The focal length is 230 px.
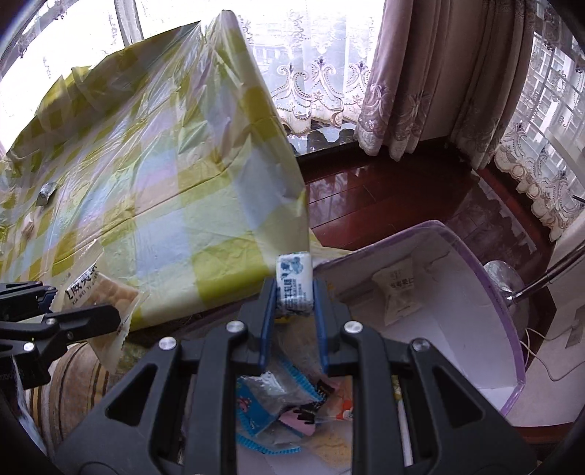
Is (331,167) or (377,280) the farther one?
(331,167)

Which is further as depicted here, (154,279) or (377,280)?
(377,280)

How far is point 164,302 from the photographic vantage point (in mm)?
147

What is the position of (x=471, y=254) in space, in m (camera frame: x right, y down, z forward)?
(0.185, 0.028, 0.184)

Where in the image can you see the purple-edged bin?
(511, 329)

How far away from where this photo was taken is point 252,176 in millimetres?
184

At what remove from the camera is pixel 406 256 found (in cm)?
26.8

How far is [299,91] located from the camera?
82.9cm

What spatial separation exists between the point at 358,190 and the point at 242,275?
0.976 meters

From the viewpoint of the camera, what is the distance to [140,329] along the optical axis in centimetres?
15.4

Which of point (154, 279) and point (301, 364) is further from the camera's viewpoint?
point (301, 364)

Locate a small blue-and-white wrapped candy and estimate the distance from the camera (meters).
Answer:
(294,283), 0.115 meters

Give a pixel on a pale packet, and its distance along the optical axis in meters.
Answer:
(396, 292), 0.260 meters

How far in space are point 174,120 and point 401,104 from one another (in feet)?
2.838

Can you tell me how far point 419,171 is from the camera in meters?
1.139

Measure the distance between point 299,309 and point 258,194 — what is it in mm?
105

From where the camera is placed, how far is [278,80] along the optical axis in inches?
30.80

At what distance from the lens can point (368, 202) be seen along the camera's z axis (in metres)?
1.005

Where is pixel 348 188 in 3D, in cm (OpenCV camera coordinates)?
(25.2, -19.0, 105.5)

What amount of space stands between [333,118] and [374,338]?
3.703 ft
